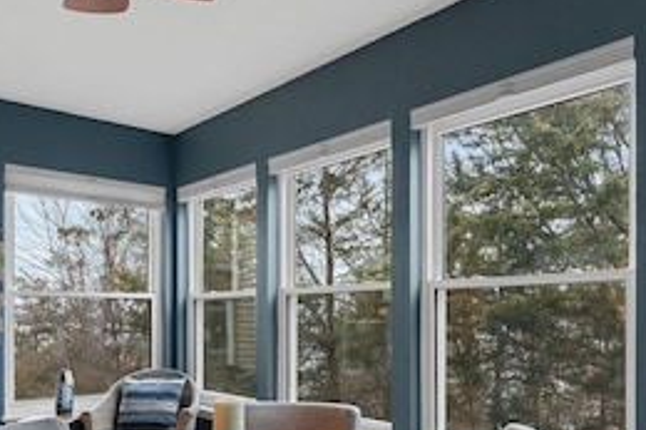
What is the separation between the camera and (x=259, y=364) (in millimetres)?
4688

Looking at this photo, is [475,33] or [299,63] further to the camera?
[299,63]

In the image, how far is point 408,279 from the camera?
3.57 m

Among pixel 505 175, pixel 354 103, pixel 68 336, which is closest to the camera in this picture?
pixel 505 175

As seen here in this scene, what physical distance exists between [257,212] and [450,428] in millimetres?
2143

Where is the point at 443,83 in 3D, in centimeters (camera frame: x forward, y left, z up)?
(351, -60, 62)

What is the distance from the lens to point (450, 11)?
11.6ft

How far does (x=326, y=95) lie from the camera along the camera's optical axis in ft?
14.2

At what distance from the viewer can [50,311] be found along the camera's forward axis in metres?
5.26

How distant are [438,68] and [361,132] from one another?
62 centimetres

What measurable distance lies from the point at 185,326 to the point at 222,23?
8.82ft

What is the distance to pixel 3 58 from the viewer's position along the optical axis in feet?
14.4

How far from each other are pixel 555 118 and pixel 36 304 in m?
3.89

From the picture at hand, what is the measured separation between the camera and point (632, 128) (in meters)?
2.70

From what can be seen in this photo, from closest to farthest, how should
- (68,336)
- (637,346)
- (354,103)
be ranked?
(637,346), (354,103), (68,336)

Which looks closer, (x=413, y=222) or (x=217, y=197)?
(x=413, y=222)

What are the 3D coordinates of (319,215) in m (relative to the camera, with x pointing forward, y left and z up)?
(4.51, 0.01, -0.02)

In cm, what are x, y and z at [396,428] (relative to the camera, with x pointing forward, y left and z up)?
(350, -39, -112)

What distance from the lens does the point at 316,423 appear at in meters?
3.01

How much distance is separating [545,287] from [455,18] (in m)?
1.37

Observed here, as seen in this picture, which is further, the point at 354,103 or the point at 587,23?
the point at 354,103

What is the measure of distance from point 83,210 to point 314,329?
7.25 ft

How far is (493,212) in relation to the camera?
3317mm
